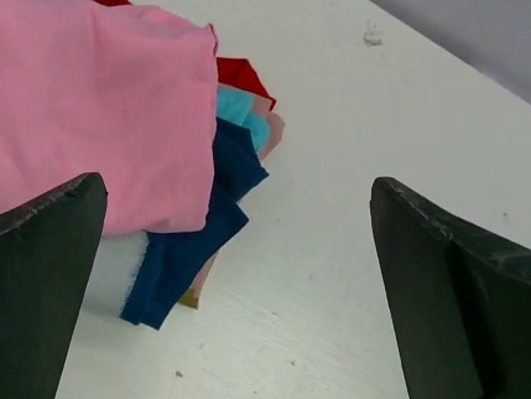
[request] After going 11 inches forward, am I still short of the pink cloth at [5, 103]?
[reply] No
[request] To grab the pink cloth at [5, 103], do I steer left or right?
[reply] left
